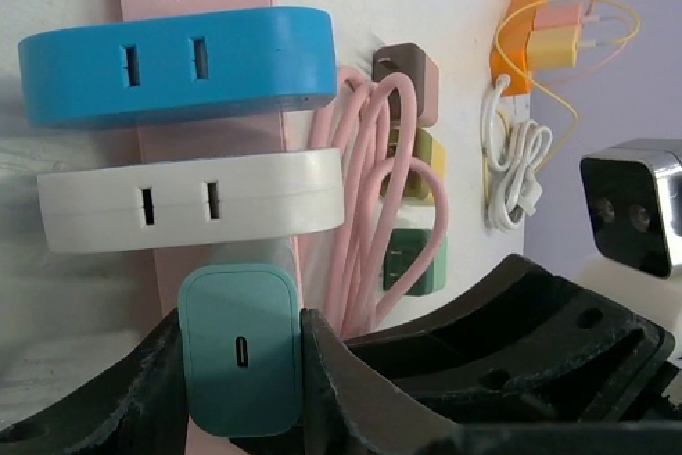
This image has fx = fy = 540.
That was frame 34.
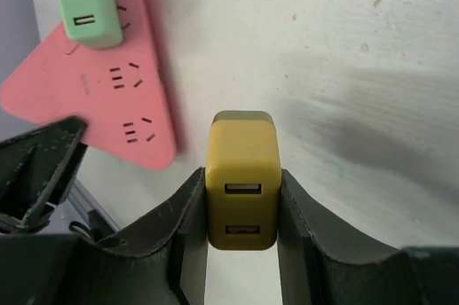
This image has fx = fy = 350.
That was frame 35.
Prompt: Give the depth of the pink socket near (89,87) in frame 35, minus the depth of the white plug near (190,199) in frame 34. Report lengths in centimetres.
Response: 14.6cm

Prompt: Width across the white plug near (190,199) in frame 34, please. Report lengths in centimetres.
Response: about 1.7cm

